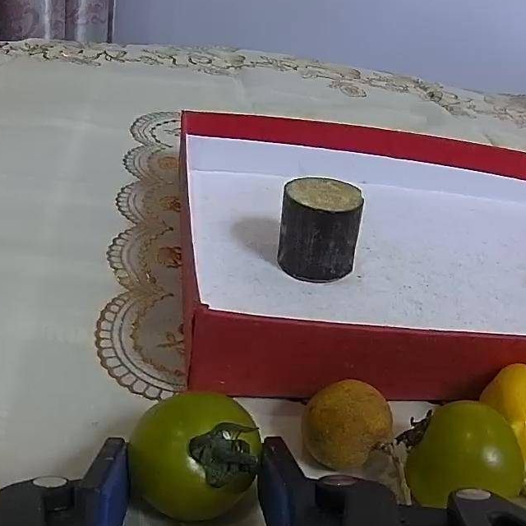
1. is the yellow fruit near (347, 417) over 5 cm wide
Answer yes or no.
no
2. Can you tell me whether the red box or the yellow fruit near (347, 417) is closer to the camera?
the yellow fruit
